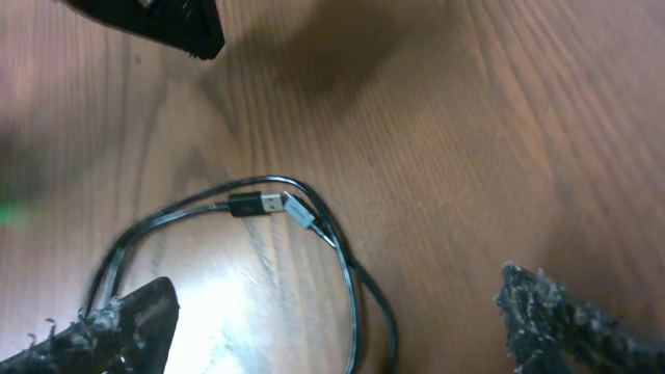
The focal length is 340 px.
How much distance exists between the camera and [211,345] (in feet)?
0.616

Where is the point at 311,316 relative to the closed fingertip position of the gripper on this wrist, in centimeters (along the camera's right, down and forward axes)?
(-1.0, 4.0, 9.7)

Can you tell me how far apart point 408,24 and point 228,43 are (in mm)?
145

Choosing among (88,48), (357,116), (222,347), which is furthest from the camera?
(88,48)

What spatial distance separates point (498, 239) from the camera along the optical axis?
20.3 centimetres

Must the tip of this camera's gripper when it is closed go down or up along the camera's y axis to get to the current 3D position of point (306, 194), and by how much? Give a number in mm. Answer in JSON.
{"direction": "up", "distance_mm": 29}

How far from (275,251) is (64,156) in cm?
16.9

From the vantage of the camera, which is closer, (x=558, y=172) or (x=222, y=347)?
(x=222, y=347)

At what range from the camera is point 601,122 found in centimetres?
23.0

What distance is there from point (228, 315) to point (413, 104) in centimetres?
18.3

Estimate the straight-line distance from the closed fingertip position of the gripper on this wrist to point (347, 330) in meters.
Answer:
0.105

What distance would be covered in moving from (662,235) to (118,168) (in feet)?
1.142

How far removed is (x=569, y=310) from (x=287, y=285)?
0.151 m

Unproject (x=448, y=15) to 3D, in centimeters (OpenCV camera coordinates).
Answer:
(9.6, -13.7, 26.9)

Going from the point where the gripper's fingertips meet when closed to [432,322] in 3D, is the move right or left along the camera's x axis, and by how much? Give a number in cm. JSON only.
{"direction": "right", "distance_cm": 5.8}

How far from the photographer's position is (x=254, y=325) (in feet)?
0.625

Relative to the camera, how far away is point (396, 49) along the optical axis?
0.258 meters

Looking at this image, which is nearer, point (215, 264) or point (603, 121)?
point (215, 264)

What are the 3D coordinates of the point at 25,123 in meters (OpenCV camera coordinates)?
(-0.226, -0.046, 0.248)

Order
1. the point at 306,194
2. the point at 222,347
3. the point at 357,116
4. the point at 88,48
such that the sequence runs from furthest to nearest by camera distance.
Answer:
the point at 88,48, the point at 357,116, the point at 306,194, the point at 222,347

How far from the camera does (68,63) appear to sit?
0.873 feet

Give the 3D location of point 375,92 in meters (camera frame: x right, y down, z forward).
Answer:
(0.033, -0.067, 0.244)

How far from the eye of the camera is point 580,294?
0.624ft

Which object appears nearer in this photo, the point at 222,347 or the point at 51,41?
the point at 222,347

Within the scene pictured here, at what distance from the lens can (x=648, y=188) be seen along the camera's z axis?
0.211 m

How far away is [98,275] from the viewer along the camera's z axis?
0.204 metres

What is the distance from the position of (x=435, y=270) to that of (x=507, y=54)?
6.87 inches
